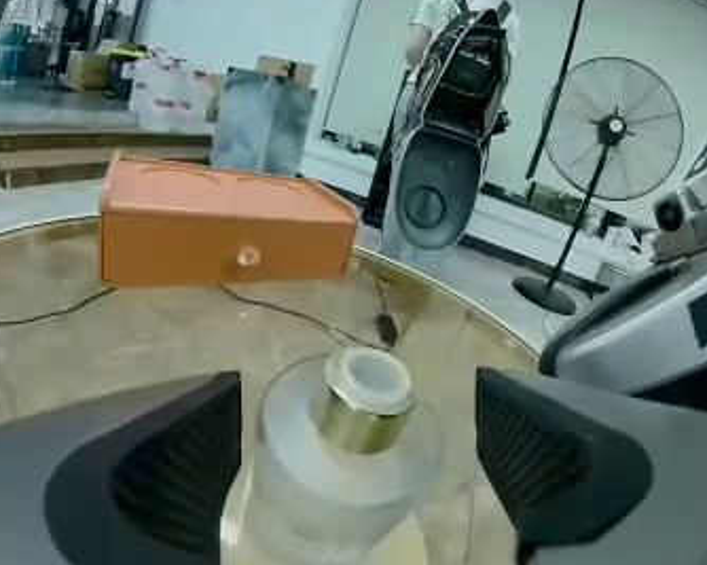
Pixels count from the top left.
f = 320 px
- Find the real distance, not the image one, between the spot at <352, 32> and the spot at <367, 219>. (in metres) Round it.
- 1.66m.
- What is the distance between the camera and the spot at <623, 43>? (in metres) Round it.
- 1.52m.
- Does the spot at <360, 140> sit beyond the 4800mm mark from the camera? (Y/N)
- N.
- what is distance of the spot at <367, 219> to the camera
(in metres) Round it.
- 2.15m.
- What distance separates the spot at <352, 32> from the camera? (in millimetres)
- 2182mm.
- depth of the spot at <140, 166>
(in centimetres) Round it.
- 28cm.
